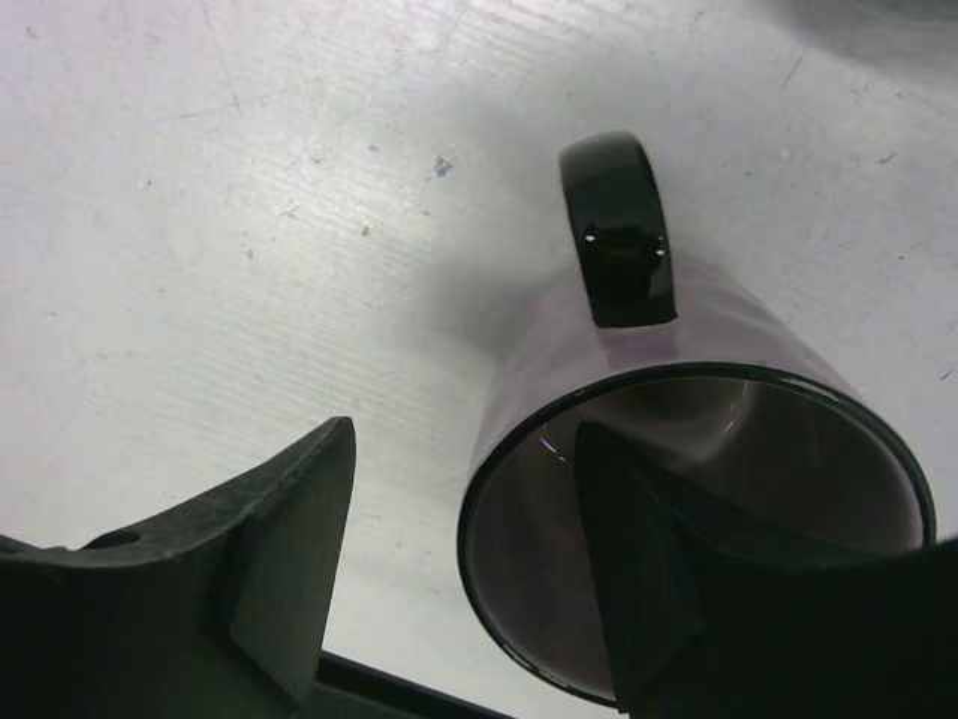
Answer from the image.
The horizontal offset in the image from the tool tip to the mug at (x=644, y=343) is 3.2 cm right.
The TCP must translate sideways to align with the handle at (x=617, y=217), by 2.7 cm right.
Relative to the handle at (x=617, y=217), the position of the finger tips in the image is lower.
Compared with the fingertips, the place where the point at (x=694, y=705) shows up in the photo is lower.
